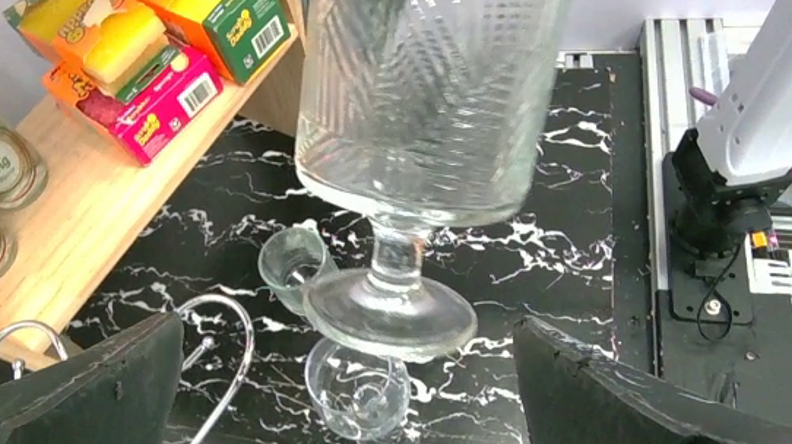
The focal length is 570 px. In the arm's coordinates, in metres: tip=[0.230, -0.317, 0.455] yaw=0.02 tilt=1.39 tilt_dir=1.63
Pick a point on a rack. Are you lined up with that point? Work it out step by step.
Rack: pixel (101, 199)
Where the gripper would land, going straight down: (355, 350)
Gap right in the picture ~ -0.267 m
Gap up in the picture ~ 0.232 m
Picture right, in the arm's axes = (cos(yaw), sin(yaw)) = (cos(0.02), sin(0.02)) = (1.000, 0.020)
Picture up, in the arm's axes = (-sin(yaw), cos(yaw)) = (-0.020, 1.000)
Move = gap right * picture right + gap up * picture up = -0.267 * (1.000, 0.020) + 0.232 * (-0.020, 1.000) = (-0.272, 0.227) m
New position = tip + move = (0.230, -0.317) + (-0.272, 0.227) = (-0.042, -0.090) m
Length of the move = sqrt((-0.272)**2 + 0.227**2) = 0.354 m
Lined up (within 0.02 m)? 0.354 >= 0.02, so no
